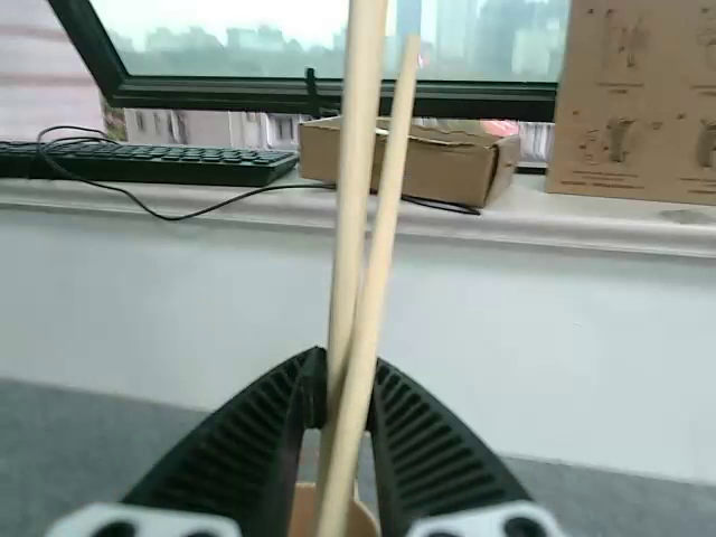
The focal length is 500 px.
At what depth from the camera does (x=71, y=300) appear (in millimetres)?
572

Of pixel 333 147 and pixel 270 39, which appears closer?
pixel 333 147

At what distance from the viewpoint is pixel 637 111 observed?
0.42 m

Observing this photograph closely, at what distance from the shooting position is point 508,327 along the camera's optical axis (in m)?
0.47

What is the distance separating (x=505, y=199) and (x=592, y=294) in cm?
11.4

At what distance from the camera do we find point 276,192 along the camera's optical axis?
1.502 ft

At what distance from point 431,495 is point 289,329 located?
451 mm

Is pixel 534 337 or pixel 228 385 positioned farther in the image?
pixel 228 385

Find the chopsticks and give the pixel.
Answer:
[351, 224]

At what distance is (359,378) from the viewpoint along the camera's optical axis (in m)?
0.12

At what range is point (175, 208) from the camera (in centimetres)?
48.0

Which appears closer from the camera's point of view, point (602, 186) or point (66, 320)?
point (602, 186)

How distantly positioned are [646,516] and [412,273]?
304 mm

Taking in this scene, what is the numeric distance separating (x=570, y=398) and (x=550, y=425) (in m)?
0.04

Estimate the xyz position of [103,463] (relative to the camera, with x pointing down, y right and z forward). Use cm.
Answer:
(19.6, -27.0, 50.9)

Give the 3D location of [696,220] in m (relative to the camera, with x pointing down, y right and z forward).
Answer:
(-0.038, 0.254, 0.396)

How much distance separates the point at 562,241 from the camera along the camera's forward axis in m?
0.41

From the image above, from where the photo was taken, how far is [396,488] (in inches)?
3.41
